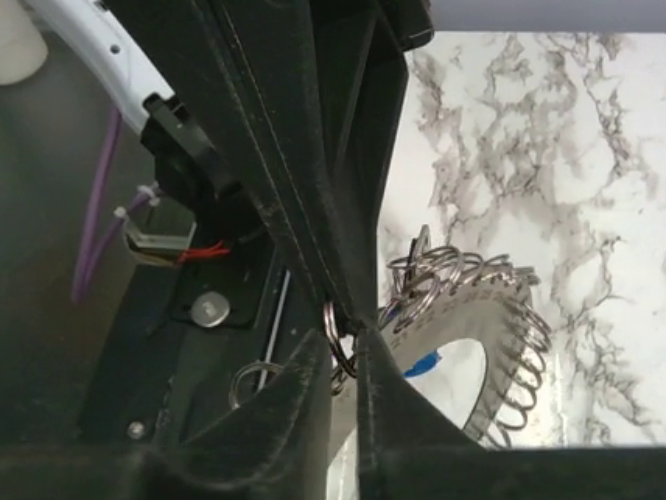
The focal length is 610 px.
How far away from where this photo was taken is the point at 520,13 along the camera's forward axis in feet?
2.056

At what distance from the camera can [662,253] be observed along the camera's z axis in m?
0.446

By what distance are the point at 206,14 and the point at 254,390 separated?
13.89 inches

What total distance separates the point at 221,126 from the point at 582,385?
35.4cm

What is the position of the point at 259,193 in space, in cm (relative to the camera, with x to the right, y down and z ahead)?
(-1.6, -1.2, 13.4)

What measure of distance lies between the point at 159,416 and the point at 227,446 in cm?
38.4

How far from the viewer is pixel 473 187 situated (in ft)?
1.668

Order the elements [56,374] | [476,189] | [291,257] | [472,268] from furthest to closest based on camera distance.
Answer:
[476,189]
[56,374]
[472,268]
[291,257]

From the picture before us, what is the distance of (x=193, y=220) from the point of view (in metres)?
0.533

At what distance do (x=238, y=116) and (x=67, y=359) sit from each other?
1.348 ft

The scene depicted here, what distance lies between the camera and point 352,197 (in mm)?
150

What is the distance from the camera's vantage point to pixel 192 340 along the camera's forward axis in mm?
467

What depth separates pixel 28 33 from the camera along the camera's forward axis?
0.662m

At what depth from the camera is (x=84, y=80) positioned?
66.3 centimetres

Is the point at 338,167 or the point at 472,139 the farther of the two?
the point at 472,139

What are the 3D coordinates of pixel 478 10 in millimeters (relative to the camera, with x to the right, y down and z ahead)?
(152, -250, 634)

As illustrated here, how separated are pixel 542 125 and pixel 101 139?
0.417 m

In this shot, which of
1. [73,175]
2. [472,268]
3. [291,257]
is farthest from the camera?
[73,175]

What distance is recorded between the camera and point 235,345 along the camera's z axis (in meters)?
0.461

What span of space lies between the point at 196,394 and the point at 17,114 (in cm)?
39.0

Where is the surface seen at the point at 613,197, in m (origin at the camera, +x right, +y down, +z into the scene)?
(0.227, -0.043, 0.481)

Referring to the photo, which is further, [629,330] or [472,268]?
[629,330]

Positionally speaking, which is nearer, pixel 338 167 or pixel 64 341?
pixel 338 167
